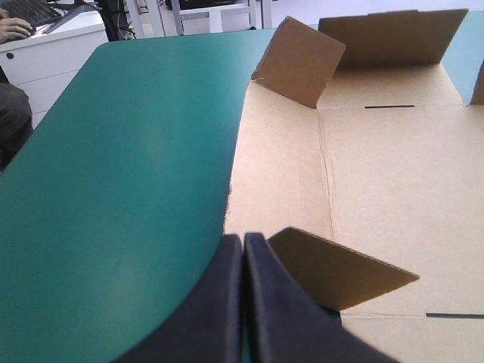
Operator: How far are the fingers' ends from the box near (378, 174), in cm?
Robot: Approx. 29.9 cm
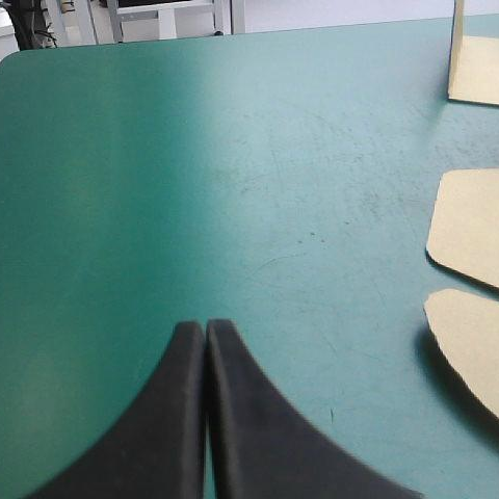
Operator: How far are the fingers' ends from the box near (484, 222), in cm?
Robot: Approx. 34.1 cm
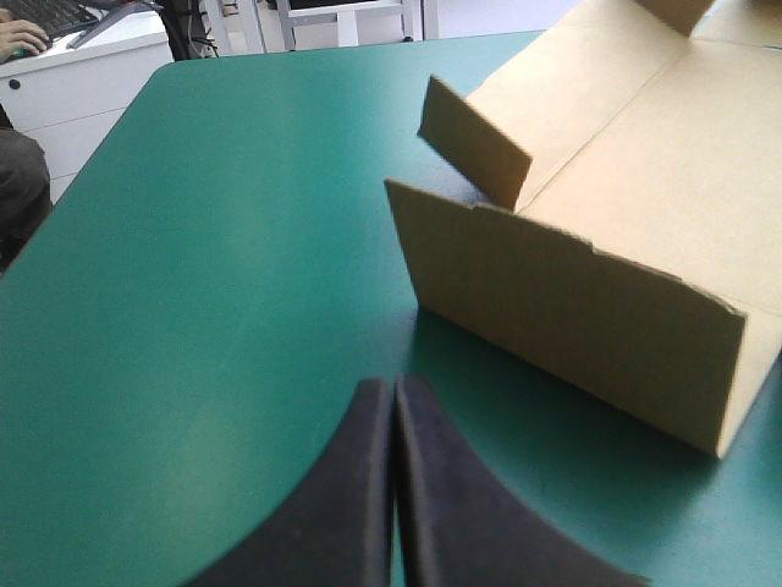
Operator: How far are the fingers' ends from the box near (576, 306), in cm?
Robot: Approx. 18.1 cm
